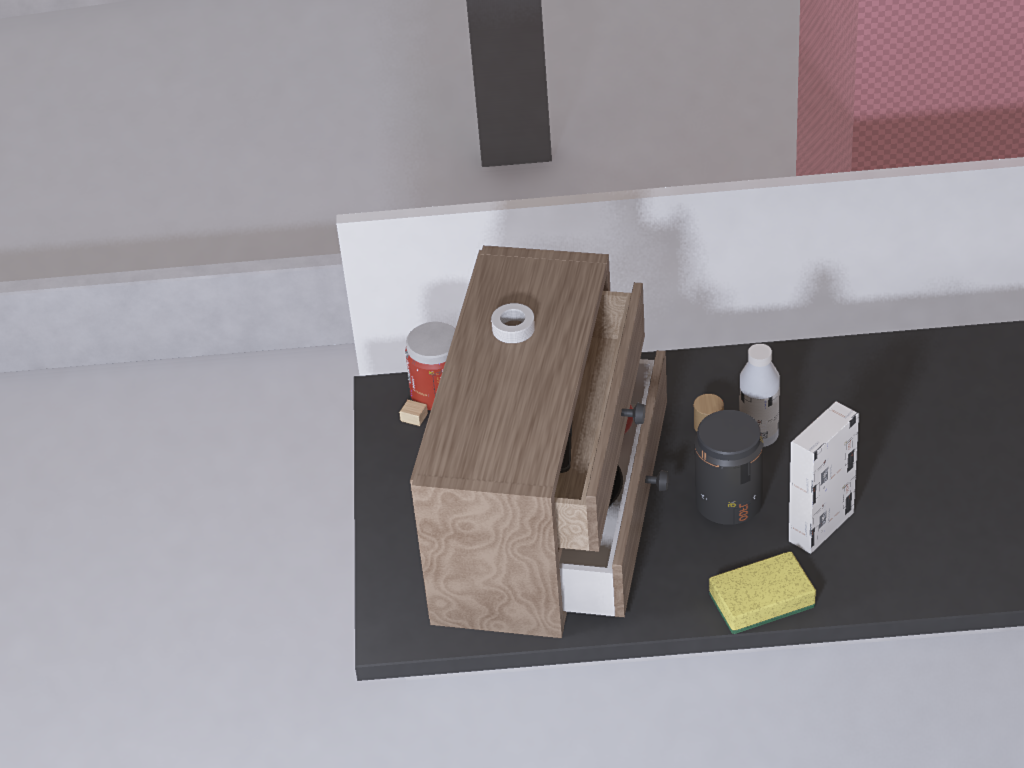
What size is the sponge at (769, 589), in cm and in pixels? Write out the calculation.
Real span ≈ 12.0 cm
Opposite edges: (717, 607), (807, 577)
Span in the image = √((807 − 717)² + (607 − 577)²) = 95 px
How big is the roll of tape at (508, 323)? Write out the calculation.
Real span ≈ 5.1 cm
Opposite edges: (492, 323), (533, 323)
Span in the image = 533 − 492 = 41 px
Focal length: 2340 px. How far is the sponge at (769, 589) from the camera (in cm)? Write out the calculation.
Distance = focal length × real span ÷ span in the image = 2340 × 12.0 ÷ 95 = 295.6 cm
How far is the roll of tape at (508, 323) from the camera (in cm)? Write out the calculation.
Distance = focal length × real span ÷ span in the image = 2340 × 5.1 ÷ 41 = 291.1 cm
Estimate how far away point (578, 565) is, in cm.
285.3
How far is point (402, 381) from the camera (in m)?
3.25
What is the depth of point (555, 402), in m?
2.84
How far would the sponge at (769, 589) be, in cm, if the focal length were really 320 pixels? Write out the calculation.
Distance = focal length × real span ÷ span in the image = 320 × 12.0 ÷ 95 = 40.4 cm
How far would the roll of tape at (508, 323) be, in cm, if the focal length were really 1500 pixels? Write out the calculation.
Distance = focal length × real span ÷ span in the image = 1500 × 5.1 ÷ 41 = 186.6 cm
